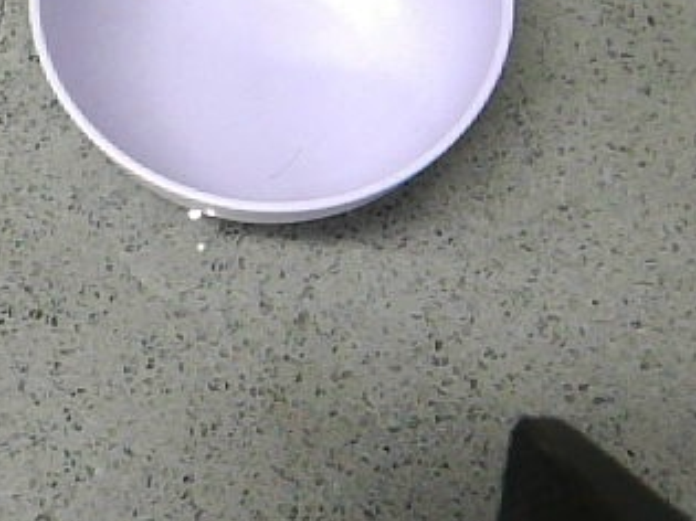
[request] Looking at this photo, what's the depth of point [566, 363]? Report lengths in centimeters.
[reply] 33.7 centimeters
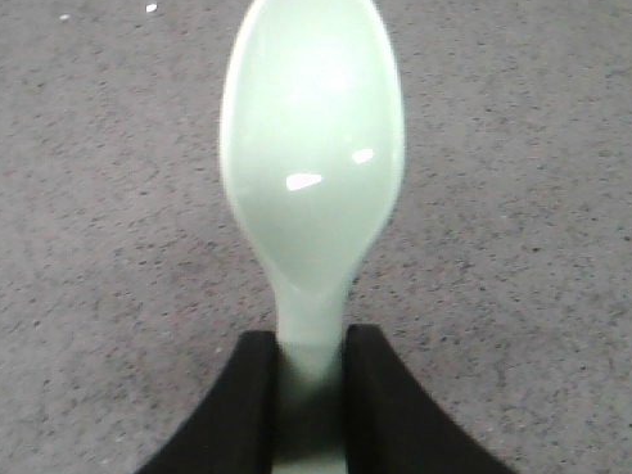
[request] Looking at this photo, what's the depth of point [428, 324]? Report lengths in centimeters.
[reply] 37.5 centimeters
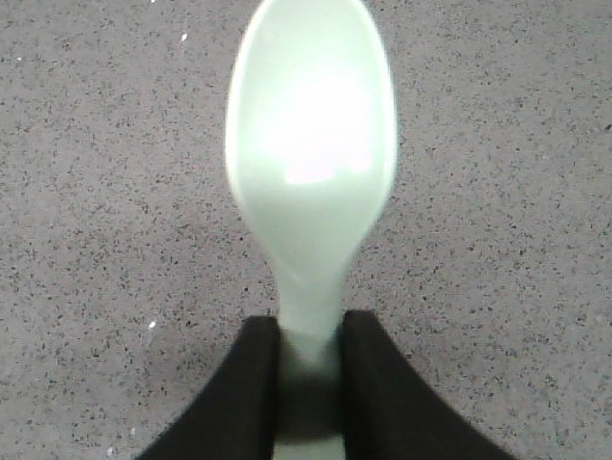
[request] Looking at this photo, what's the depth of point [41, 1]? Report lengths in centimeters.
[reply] 42.7 centimeters
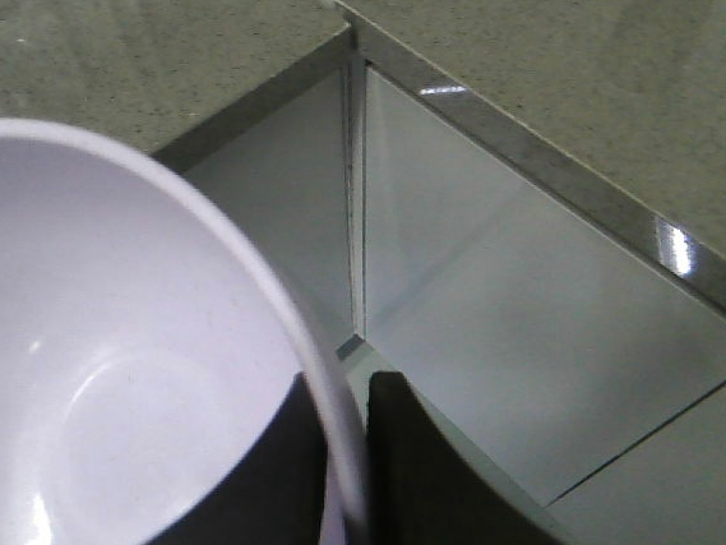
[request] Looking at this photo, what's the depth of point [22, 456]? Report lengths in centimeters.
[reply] 16.3 centimeters
